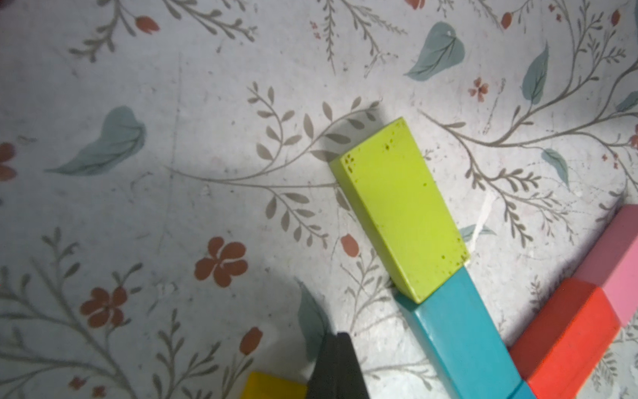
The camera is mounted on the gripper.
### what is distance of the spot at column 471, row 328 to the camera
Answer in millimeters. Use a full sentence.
The estimated depth of the spot at column 471, row 328 from the camera is 100 mm.

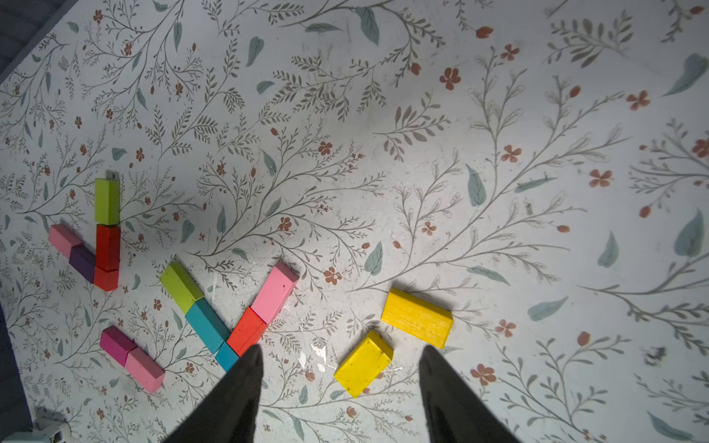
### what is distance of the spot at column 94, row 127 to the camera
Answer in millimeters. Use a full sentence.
The estimated depth of the spot at column 94, row 127 from the camera is 374 mm.

